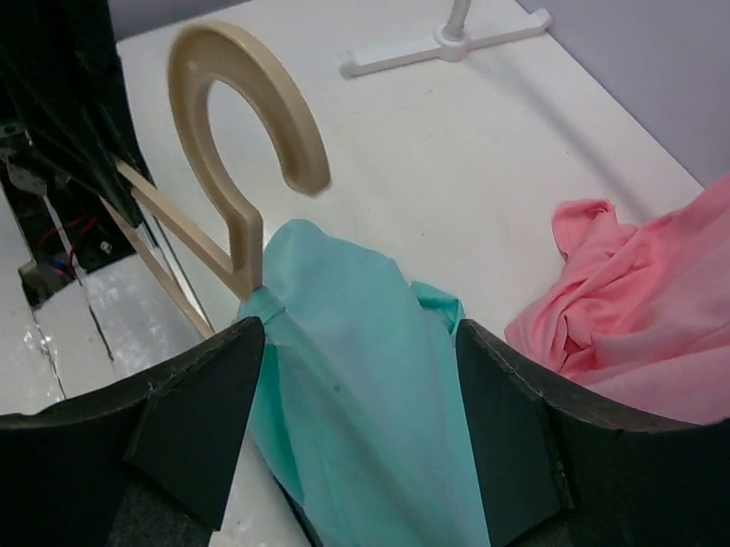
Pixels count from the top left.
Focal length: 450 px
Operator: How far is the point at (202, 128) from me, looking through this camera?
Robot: Roughly 15.8 cm
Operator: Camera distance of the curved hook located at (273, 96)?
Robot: Roughly 12.0 cm
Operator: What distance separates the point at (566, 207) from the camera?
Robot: Roughly 60.6 cm
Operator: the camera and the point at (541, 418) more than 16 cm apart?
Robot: No
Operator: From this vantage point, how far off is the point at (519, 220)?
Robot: Roughly 60.4 cm
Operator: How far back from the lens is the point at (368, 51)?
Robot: Roughly 67.9 cm
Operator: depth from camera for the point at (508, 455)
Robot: Roughly 9.3 cm
